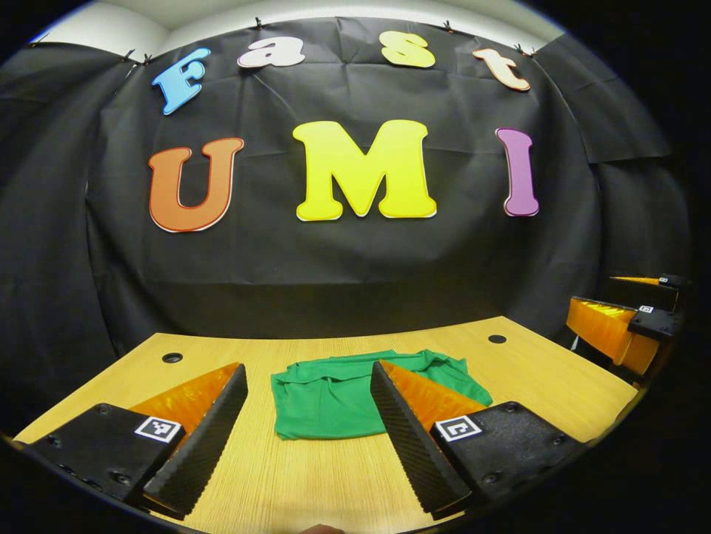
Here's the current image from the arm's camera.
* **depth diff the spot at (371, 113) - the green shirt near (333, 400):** 14.1 cm
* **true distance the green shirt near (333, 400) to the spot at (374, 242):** 38.6 cm
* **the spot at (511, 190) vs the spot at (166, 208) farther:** the spot at (511, 190)
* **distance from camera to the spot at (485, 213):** 59.7 cm
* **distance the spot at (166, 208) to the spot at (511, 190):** 100.0 cm
